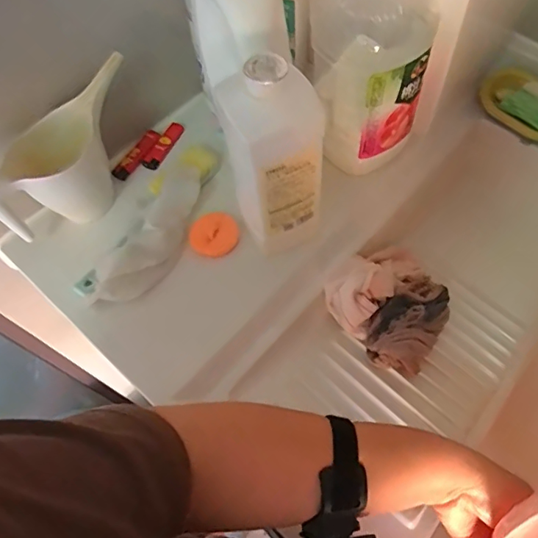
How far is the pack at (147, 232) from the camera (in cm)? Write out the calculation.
Endpoints: (209, 146), (92, 302)
Actual size ≈ 21.9 cm
Size in the image = √((209 - 92)² + (302 - 146)²) = 195 px
Focal length ≈ 480 px
Depth = focal length · actual size / size in the image = 480 · 21.9 / 195 = 53.9 cm
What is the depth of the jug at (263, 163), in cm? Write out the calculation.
Endpoints: (256, 53), (300, 241)
Actual size ≈ 18.7 cm
Size in the image = √((300 - 256)² + (241 - 53)²) = 193 px
Depth = focal length · actual size / size in the image = 480 · 18.7 / 193 = 46.5 cm
